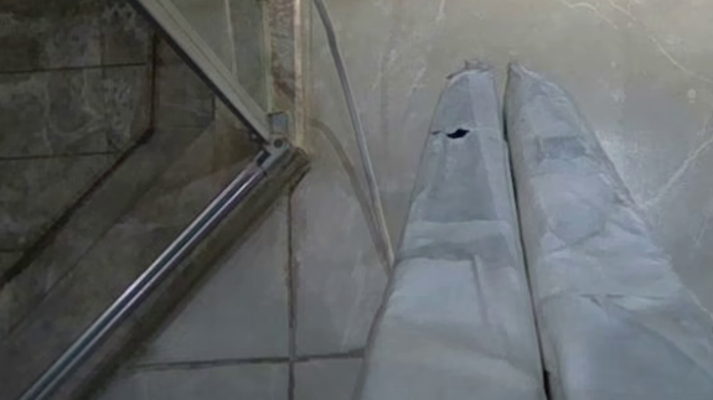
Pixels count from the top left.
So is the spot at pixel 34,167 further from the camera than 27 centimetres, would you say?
yes
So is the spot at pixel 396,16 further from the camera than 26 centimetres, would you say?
yes
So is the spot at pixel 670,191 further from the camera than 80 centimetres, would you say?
no
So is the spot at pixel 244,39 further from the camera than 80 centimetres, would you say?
no
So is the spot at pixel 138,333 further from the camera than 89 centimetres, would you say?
no
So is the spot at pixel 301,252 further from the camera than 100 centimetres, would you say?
no
